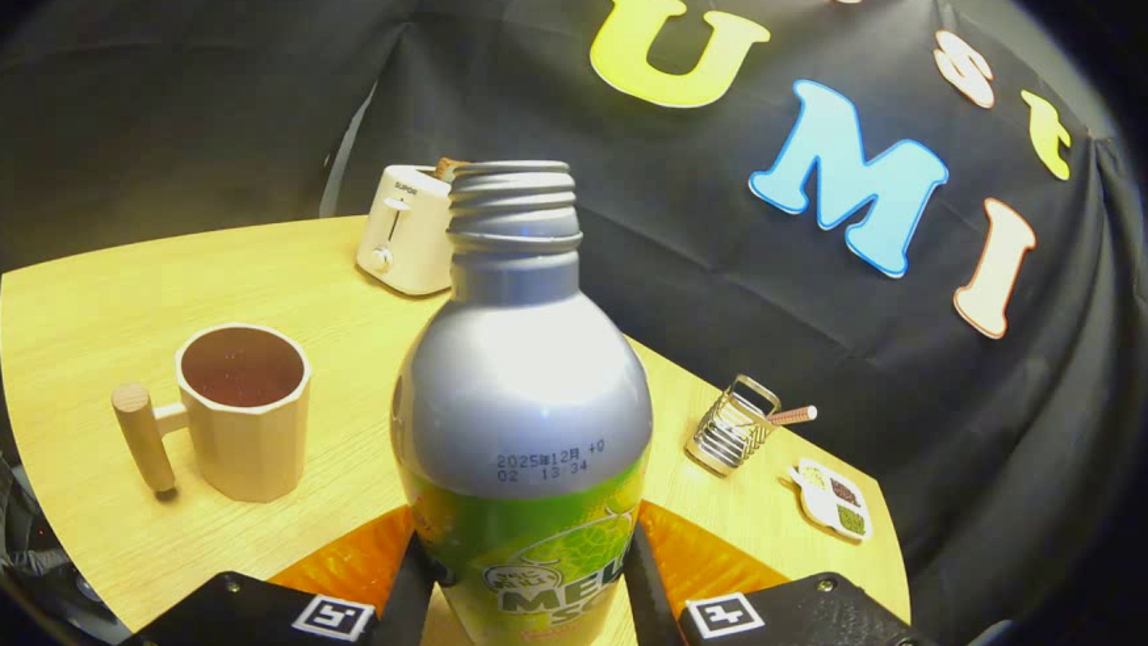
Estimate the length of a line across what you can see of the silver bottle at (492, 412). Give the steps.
Real size: about 5.8 cm
Edge pixels: (392, 412), (652, 412)
Apparent size = 652 - 392 = 260 px
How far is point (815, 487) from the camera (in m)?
0.447
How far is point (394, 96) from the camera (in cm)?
89.1
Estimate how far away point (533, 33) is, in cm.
70.0
